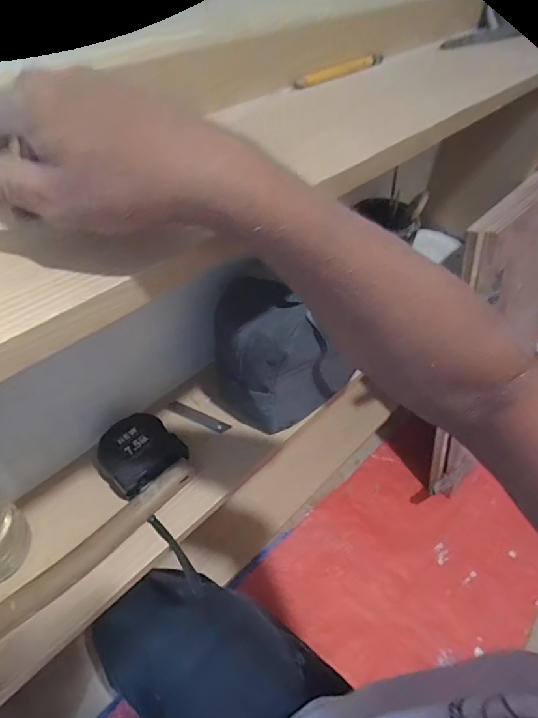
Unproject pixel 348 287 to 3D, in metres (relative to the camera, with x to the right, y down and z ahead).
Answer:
(0.041, -0.038, 0.230)

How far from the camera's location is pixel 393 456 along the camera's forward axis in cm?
108.0

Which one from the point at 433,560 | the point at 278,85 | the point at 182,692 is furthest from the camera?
the point at 433,560

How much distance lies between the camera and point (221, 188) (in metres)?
0.19

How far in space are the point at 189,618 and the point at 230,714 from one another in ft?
0.36

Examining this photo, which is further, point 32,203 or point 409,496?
point 409,496

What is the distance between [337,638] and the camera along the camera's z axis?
832mm

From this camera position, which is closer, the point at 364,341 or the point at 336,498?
the point at 364,341

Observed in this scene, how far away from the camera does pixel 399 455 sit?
1082mm

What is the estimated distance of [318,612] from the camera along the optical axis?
0.86 m

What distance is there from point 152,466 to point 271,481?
0.48 metres

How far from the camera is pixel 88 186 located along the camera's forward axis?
0.19 meters

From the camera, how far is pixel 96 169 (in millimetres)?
187

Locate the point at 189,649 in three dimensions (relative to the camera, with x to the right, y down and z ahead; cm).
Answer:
(-9.8, 35.8, 54.3)

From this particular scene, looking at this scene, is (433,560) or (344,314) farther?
(433,560)

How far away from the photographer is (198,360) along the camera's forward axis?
1.923ft

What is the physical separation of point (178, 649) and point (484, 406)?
501mm

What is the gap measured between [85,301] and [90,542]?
0.33 metres

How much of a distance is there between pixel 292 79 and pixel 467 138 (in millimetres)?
578

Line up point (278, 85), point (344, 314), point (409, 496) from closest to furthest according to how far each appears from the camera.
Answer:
point (344, 314)
point (278, 85)
point (409, 496)

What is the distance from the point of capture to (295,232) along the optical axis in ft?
0.68

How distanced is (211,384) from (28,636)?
0.33 meters

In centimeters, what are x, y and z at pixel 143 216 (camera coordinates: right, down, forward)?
(-5.6, -6.4, 19.8)
